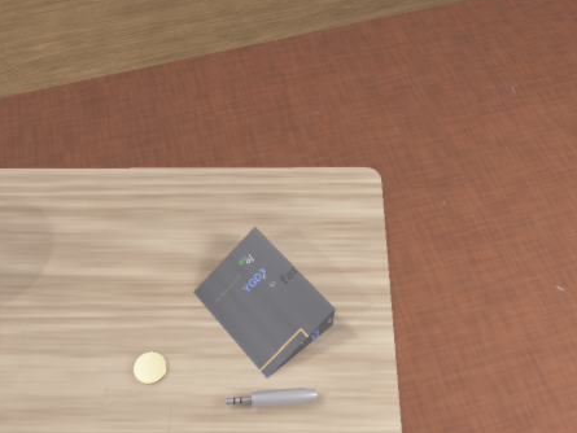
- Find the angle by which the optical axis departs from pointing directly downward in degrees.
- 33 degrees
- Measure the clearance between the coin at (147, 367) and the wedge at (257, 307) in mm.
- 36 millimetres
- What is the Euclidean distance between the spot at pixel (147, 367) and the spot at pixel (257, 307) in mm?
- 69 millimetres
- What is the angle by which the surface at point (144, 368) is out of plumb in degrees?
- 90 degrees
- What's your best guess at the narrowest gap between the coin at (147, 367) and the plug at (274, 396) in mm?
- 38 millimetres
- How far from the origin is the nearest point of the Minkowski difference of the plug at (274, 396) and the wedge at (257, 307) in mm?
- 9 millimetres
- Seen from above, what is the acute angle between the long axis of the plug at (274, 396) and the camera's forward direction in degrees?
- 87 degrees
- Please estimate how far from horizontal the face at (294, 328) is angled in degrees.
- 25 degrees
